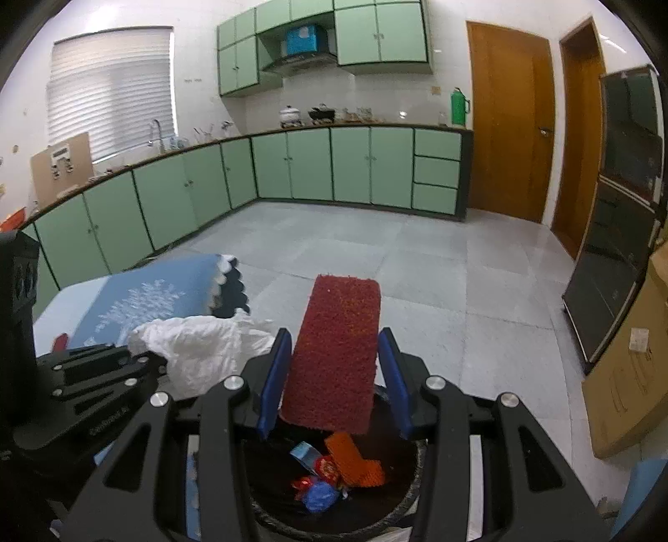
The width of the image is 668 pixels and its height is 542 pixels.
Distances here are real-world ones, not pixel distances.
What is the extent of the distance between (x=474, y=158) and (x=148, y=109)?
317.0 centimetres

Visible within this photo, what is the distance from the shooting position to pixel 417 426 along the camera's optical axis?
60 mm

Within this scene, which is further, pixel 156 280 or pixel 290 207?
pixel 290 207

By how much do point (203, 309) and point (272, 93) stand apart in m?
3.042

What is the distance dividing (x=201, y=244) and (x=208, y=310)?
166.5cm

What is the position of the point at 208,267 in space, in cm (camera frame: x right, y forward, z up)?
(-25.5, 46.7, 1.0)

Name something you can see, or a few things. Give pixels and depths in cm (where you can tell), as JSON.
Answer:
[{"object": "grey tiled floor", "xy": [418, 267], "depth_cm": 136.8}, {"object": "blue wrapper", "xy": [320, 496]}, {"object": "bin", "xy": [411, 484], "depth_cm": 28.7}]

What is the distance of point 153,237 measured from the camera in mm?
1608

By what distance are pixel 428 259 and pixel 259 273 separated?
3.192 feet

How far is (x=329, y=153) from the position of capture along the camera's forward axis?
6.796 feet

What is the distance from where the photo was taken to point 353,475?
41.4 centimetres

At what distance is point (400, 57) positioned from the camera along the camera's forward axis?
1451mm

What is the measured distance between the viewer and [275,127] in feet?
8.690

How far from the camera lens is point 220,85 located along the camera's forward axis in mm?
2158

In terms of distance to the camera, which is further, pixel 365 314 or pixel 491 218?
pixel 491 218

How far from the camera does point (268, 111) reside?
257.7cm

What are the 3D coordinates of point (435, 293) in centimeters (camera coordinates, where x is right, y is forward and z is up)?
(48.0, 115.7, -9.9)

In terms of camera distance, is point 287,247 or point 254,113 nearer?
point 287,247
